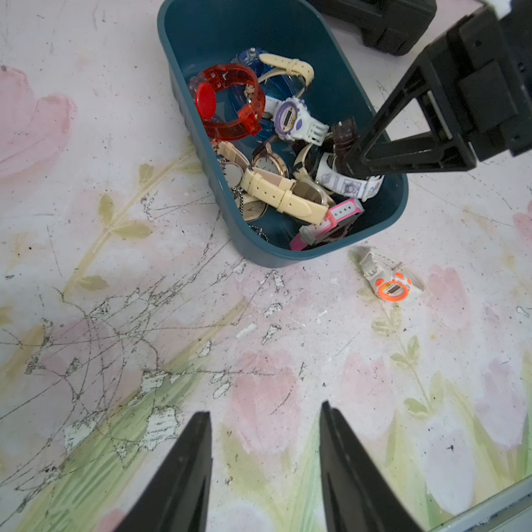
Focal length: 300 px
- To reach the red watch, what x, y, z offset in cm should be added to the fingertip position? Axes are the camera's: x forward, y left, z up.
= [18.2, 4.2, 20.9]
